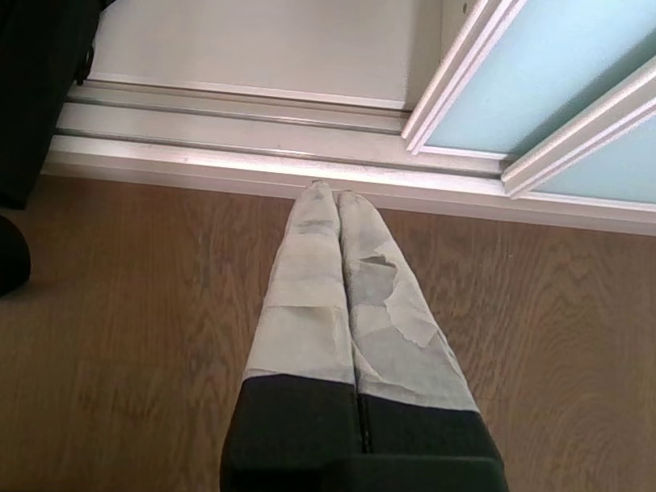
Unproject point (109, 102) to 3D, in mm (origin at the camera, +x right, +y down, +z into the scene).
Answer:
(-245, -161, 563)

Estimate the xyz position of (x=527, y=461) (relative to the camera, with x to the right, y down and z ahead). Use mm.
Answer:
(221, 241, 608)

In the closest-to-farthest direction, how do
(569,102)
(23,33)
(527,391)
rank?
(569,102) < (23,33) < (527,391)

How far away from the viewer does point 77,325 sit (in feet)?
1.91

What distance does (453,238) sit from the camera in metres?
0.64

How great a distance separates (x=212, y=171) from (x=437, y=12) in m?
0.32

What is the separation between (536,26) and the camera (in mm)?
348

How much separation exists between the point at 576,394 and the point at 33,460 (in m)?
0.61

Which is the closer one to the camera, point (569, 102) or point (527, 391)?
point (569, 102)

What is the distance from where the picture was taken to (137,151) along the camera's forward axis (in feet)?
1.83

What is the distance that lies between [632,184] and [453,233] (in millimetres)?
189

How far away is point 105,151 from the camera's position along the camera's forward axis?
21.85 inches

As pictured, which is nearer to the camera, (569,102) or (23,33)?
(569,102)

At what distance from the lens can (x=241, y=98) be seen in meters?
0.58

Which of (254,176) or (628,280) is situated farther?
(628,280)

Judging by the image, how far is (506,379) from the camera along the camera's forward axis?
2.035 feet

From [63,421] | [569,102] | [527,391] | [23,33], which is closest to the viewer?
[569,102]

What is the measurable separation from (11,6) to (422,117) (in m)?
0.43

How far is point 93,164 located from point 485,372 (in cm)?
50.9

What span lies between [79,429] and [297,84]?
0.46 metres

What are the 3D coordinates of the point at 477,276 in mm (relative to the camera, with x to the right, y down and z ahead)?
(175, 36, 635)

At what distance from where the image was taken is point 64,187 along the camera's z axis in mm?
605

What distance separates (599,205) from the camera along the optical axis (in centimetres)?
59.3
